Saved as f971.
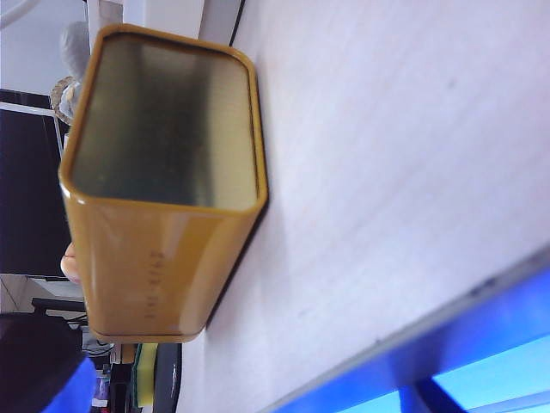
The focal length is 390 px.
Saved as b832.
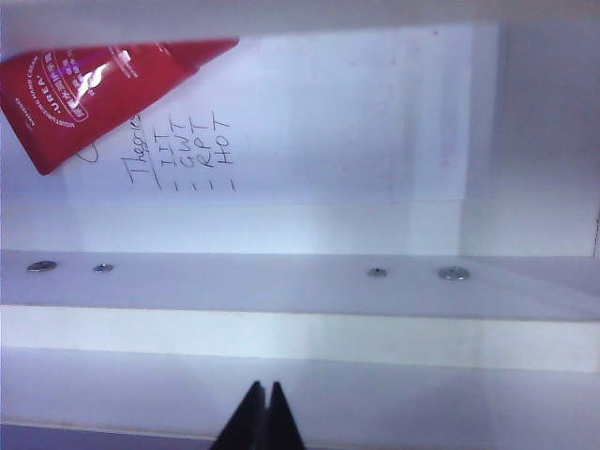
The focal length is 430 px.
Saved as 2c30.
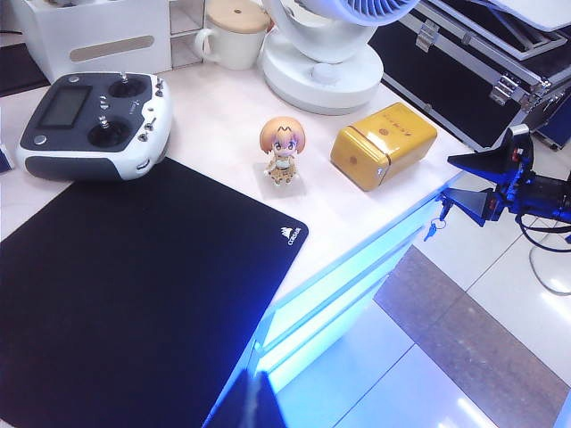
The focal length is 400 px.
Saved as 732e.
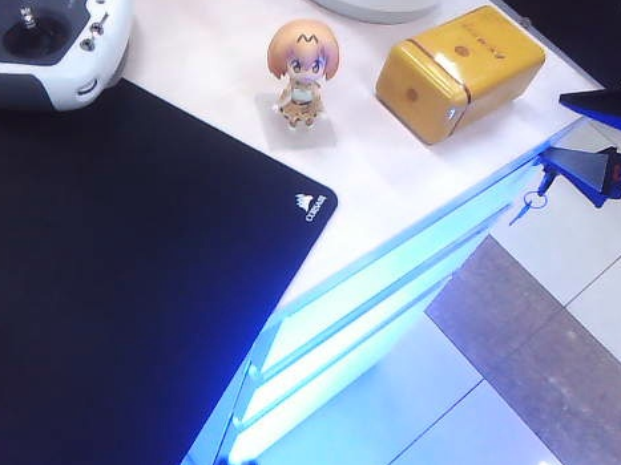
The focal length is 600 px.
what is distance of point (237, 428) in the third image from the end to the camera 8.1 cm, roughly.
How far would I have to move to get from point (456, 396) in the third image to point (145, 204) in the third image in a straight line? 109.3 cm or so.
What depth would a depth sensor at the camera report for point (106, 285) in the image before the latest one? Estimated at 40.7 cm.
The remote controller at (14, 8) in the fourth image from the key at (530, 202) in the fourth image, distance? Best guess: 57.2 cm.
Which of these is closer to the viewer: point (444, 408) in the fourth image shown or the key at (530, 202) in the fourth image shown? That's the key at (530, 202) in the fourth image shown.
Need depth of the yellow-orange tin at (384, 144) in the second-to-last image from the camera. I'd estimate 54.4 cm.
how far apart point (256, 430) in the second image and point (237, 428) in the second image About 0.4 cm.
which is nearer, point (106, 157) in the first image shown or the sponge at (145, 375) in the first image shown Point (106, 157) in the first image shown is in front.
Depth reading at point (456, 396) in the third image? 117.8 cm.
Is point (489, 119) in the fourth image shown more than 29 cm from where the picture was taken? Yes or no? Yes
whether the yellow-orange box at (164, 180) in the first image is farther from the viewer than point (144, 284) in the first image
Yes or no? No
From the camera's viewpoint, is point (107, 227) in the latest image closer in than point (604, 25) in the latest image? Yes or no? Yes
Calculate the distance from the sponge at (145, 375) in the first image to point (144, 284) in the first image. About 56.8 cm apart.
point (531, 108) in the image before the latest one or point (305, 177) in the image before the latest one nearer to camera Point (305, 177) in the image before the latest one.
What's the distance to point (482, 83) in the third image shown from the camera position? It's roughly 163.5 cm from the lens.
